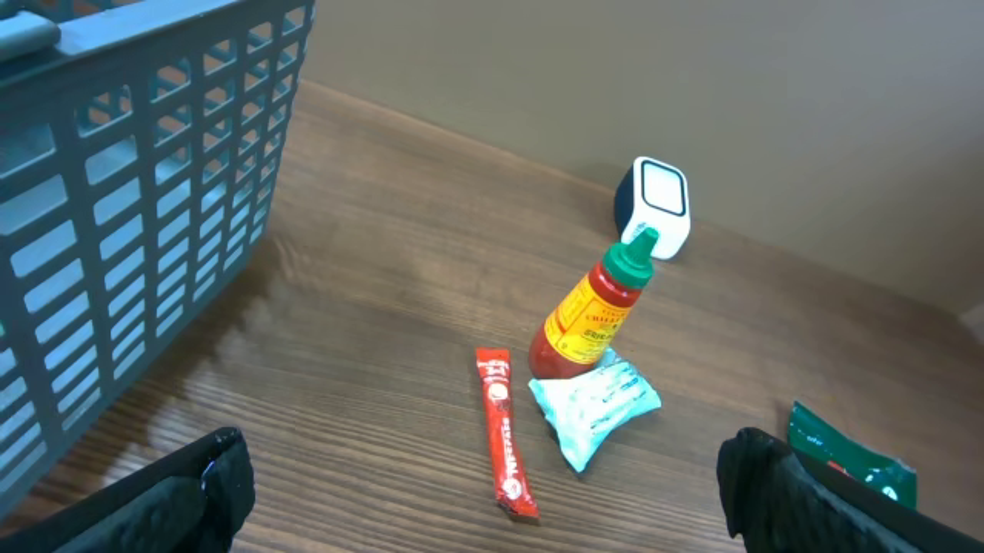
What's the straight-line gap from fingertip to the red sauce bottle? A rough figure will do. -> Around 35 centimeters.
